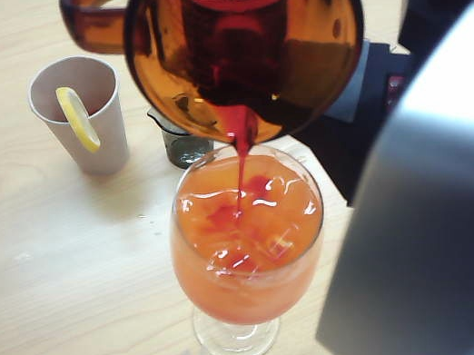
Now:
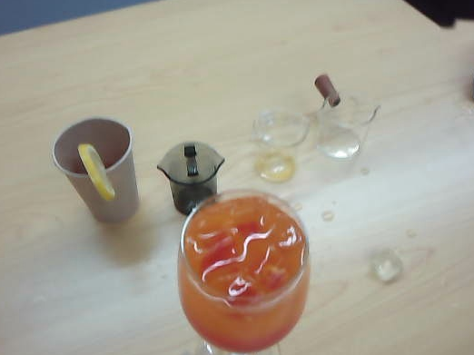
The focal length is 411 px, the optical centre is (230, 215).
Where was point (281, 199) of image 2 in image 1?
[286, 153]
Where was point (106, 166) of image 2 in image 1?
[90, 113]
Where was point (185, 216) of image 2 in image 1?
[180, 170]
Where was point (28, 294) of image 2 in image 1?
[11, 251]
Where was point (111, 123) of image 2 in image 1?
[94, 64]
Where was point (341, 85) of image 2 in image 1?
hidden
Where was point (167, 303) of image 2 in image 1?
[161, 262]
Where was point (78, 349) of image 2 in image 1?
[67, 309]
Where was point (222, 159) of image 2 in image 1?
hidden
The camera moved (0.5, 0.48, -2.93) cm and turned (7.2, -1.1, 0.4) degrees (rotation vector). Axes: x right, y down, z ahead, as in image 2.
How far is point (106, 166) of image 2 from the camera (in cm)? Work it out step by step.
In image 1: (90, 113)
Lens distortion: small
Corrected for the turn = (90, 113) rotated by (-7.2, 1.1, -0.4) degrees = (101, 168)
Disparity in x = 101 - 106 = -5 px, too small to triangulate
Depth ≈ 44.6 cm
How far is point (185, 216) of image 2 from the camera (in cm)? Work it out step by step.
In image 1: (180, 170)
Lens distortion: small
Corrected for the turn = (180, 170) rotated by (-7.2, 1.1, -0.4) degrees = (188, 222)
Disparity in y = 222 - 216 = 6 px, too small to triangulate
Depth ≈ 45.6 cm
